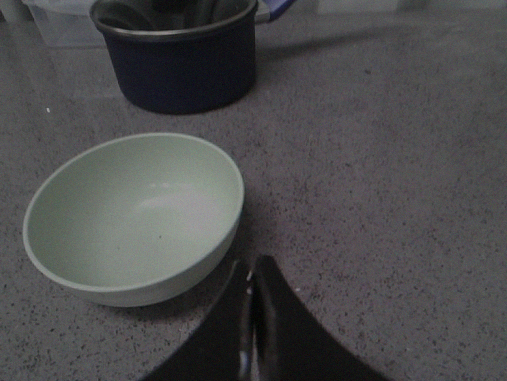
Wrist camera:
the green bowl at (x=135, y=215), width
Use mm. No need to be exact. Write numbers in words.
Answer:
One hundred thirty millimetres.
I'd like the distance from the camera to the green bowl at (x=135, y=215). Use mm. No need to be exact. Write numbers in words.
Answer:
Three hundred nine millimetres.
